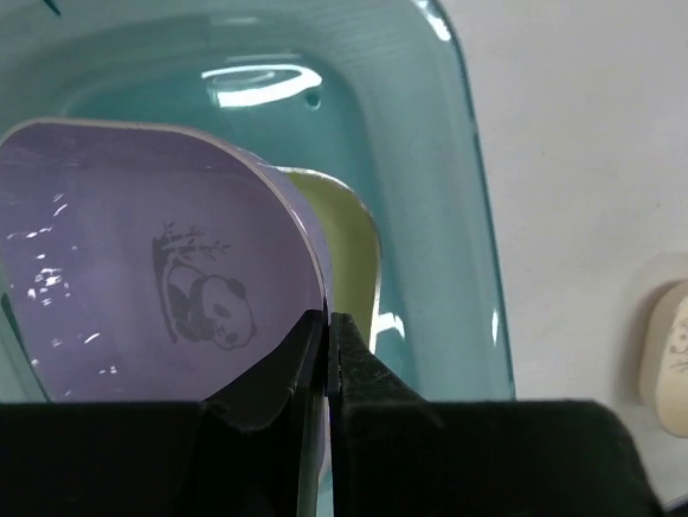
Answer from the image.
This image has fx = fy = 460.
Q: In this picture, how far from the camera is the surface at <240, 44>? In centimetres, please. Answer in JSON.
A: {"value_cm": 26.8}
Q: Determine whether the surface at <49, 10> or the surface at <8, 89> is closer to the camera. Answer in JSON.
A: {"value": "surface at <49, 10>"}
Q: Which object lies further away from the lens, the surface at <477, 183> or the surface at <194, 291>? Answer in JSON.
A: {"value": "surface at <477, 183>"}
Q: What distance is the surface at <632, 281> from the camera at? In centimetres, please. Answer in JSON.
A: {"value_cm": 38.4}
